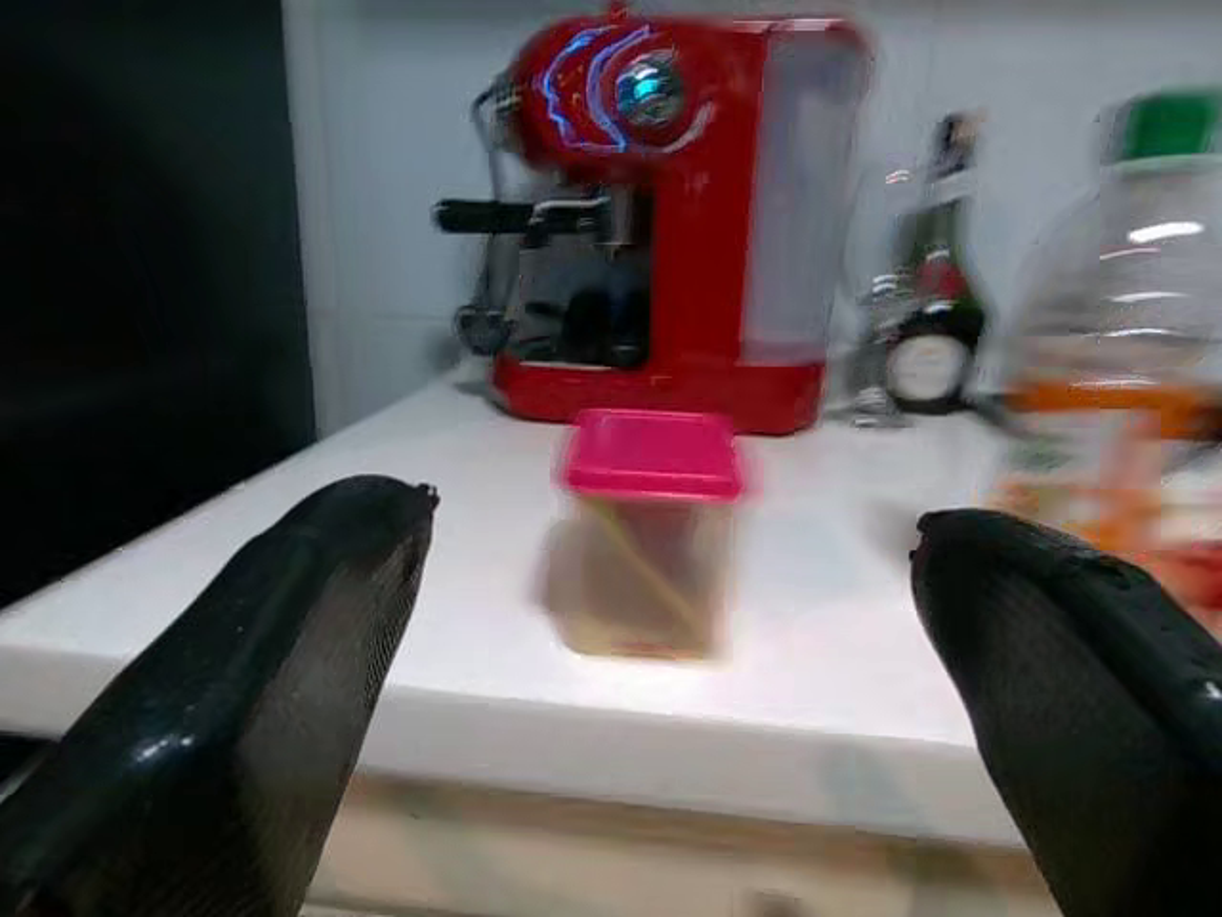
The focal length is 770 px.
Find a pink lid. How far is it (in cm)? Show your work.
Pixel: (625, 453)
Edges: (568, 452), (736, 459)
Size in the image = √((736 - 568)² + (459 - 452)²) = 168 px
Real size ≈ 5.1 cm
Depth = focal length × real size / size in the image = 770 × 5.1 / 168 = 23.4 cm
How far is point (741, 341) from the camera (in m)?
0.515
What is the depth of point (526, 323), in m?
0.584
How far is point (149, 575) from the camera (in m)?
0.269
